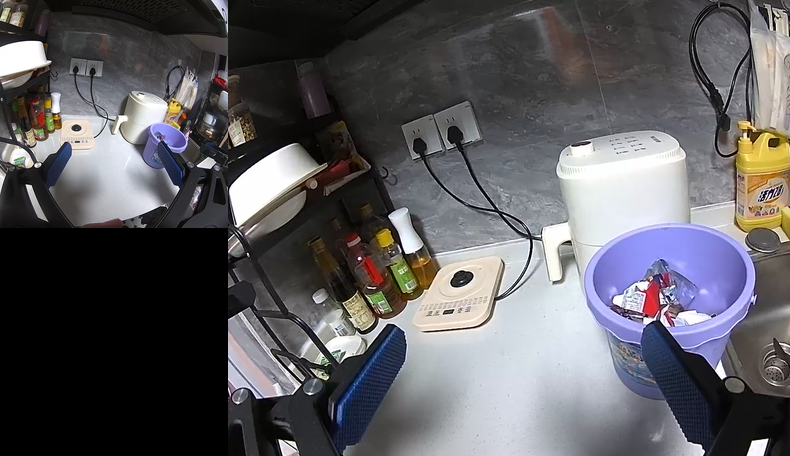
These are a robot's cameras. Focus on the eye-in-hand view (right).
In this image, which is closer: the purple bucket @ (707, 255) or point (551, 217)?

the purple bucket @ (707, 255)

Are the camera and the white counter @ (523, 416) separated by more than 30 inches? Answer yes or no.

no

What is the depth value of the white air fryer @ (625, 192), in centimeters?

approximately 37.5 centimeters

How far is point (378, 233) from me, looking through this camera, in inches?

approximately 25.5 inches

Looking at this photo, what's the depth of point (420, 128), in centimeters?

approximately 62.0 centimeters

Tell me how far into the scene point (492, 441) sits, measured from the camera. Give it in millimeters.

approximately 323 millimeters

